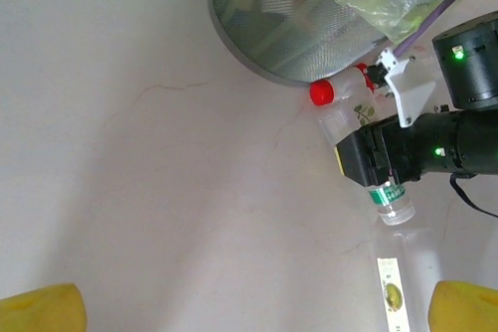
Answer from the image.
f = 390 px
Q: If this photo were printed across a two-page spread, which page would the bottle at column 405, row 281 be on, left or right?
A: Right.
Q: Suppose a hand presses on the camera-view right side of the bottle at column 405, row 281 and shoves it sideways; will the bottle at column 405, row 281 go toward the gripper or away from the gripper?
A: Toward the gripper.
